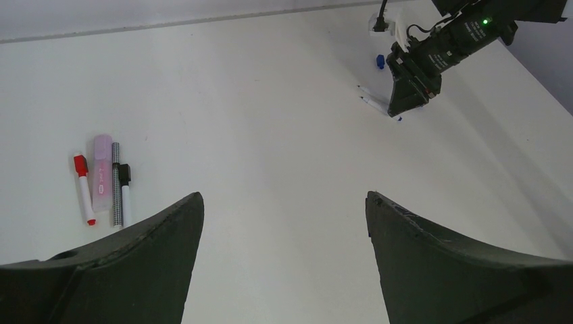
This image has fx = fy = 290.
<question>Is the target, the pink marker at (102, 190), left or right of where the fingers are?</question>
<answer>Left, as far as I can tell.</answer>
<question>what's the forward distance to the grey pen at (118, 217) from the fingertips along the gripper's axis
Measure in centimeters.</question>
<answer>10.7 cm.</answer>
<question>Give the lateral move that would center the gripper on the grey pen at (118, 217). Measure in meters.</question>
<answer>Maybe 0.224 m to the left.</answer>
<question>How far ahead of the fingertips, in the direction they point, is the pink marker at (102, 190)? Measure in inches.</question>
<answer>5.5 in along the approach axis.</answer>
